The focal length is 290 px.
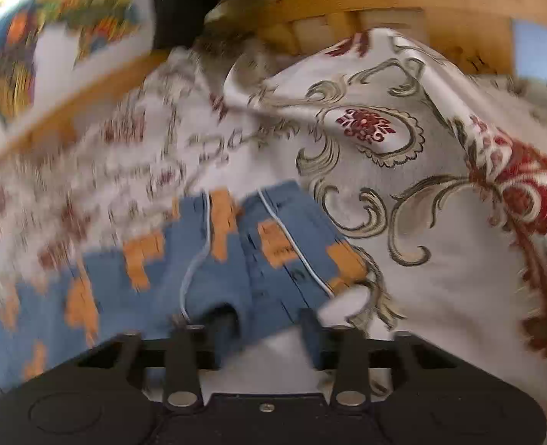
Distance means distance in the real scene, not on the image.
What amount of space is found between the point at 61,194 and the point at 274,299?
20.25 inches

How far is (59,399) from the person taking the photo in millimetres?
41

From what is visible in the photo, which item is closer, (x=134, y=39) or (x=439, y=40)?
(x=439, y=40)

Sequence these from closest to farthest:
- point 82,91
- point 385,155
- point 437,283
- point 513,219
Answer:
point 513,219
point 437,283
point 385,155
point 82,91

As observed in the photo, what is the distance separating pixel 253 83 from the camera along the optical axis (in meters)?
0.36

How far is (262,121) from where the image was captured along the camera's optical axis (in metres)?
0.33

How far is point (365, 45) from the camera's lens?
24.5cm

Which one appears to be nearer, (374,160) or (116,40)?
(374,160)

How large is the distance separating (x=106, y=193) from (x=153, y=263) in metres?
0.29

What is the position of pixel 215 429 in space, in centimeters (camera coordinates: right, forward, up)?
(-1.1, 4.4, -3.9)

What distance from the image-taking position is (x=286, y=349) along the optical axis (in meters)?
0.15

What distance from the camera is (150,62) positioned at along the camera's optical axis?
674mm

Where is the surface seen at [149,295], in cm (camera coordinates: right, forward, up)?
(-10.2, 21.3, -5.8)

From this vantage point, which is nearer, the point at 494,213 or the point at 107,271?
the point at 494,213

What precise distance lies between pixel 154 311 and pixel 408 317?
0.18 metres

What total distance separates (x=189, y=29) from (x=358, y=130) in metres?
0.49

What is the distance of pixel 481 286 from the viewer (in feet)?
0.40

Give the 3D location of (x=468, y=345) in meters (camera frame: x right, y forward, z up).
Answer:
(0.097, 0.108, -0.058)

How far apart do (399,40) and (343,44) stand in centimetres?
10.5

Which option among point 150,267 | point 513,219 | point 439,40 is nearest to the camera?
point 513,219

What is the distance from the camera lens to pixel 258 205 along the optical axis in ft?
0.81

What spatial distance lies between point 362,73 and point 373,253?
171 millimetres

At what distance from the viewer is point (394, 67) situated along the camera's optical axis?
20.8 cm
